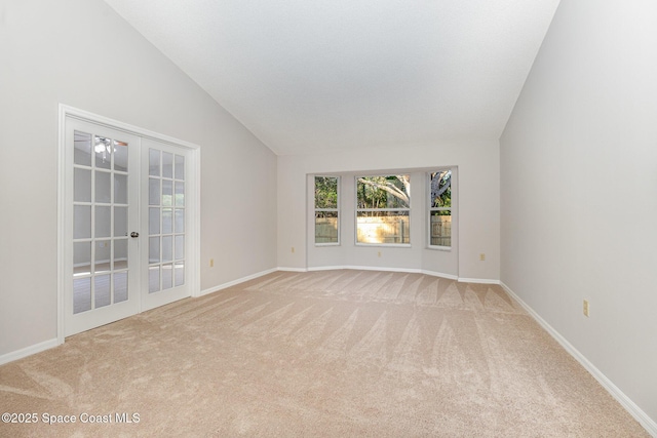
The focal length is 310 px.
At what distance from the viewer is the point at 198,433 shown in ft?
5.05

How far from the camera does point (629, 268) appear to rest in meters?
1.74

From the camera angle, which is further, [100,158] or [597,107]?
[100,158]

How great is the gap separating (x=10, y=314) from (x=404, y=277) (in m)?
5.00

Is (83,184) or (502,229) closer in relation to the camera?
(83,184)

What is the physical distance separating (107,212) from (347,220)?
4.44m

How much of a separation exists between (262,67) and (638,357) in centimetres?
420

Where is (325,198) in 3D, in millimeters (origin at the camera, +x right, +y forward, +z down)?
(-55, 6602, -438)

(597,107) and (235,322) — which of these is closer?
(597,107)

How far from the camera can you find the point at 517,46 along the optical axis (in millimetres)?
3182

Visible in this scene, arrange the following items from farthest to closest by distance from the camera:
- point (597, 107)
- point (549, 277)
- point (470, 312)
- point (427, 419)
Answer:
point (470, 312)
point (549, 277)
point (597, 107)
point (427, 419)

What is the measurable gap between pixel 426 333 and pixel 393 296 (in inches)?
54.1

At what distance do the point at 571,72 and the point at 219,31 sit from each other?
10.9 ft

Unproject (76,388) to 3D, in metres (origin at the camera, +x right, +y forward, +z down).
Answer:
(-1.59, 1.96, 1.07)

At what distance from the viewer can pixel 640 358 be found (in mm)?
1650

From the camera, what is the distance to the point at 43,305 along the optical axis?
259 centimetres

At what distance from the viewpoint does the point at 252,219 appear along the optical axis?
17.8ft

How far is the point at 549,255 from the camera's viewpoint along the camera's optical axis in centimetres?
290

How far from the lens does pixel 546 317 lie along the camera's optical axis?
9.68 feet

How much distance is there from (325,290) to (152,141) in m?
3.00

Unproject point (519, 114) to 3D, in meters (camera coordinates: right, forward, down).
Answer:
(2.37, 3.83, -1.30)

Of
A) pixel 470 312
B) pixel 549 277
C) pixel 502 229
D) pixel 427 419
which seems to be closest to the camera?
pixel 427 419

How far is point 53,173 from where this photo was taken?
2658mm
